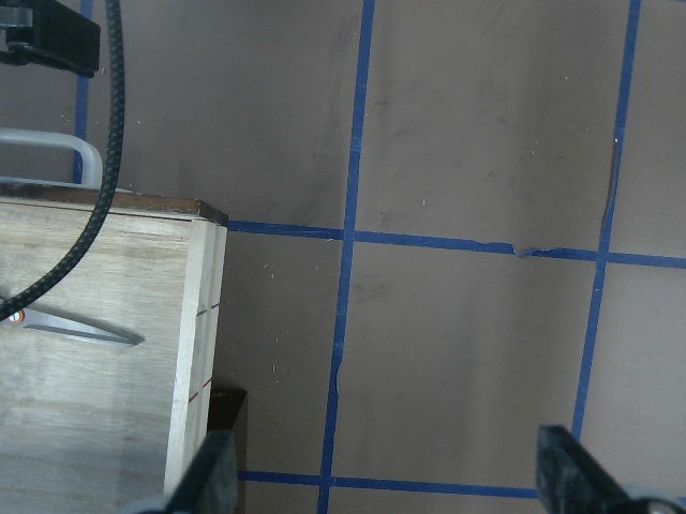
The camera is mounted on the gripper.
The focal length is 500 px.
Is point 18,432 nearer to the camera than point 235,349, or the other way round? point 18,432
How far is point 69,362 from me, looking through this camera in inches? 13.3
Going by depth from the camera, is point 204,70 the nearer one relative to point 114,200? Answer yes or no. no
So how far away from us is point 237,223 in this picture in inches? 17.7
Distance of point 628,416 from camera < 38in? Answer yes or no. yes
